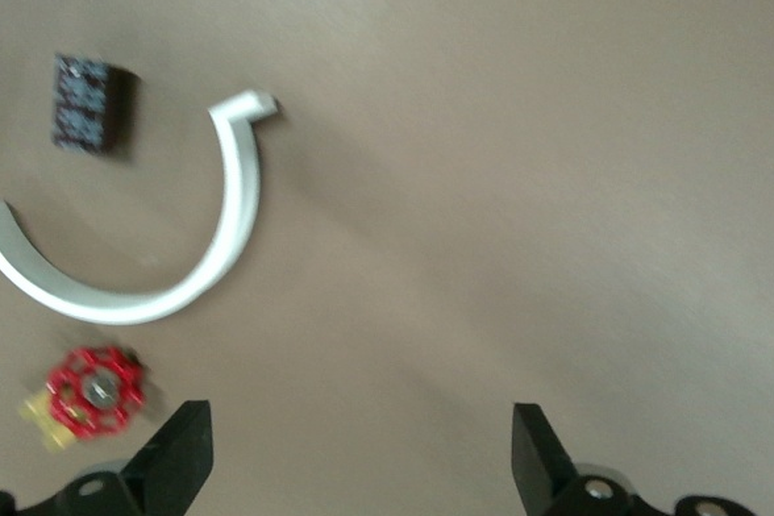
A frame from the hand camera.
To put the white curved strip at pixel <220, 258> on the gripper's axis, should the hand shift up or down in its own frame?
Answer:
In the gripper frame, the vertical direction toward the white curved strip at pixel <220, 258> is up.
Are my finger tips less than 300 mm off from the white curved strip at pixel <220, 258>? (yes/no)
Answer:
Yes
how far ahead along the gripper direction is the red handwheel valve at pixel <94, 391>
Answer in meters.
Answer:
Ignoring sideways offset, the red handwheel valve at pixel <94, 391> is ahead of the fingertips along the gripper's axis by 0.113 m.
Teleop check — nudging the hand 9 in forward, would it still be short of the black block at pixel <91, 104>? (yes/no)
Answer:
No
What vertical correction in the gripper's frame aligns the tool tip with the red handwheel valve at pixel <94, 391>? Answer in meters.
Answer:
The up/down offset of the red handwheel valve at pixel <94, 391> from the tool axis, in gripper coordinates, is 0.033 m down.
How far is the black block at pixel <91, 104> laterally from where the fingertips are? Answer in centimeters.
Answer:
Measured left/right from the fingertips, the black block at pixel <91, 104> sits 14.2 cm to the left.
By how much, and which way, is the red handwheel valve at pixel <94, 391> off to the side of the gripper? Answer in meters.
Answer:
Measured sideways from the fingers, the position of the red handwheel valve at pixel <94, 391> is 0.156 m to the left.
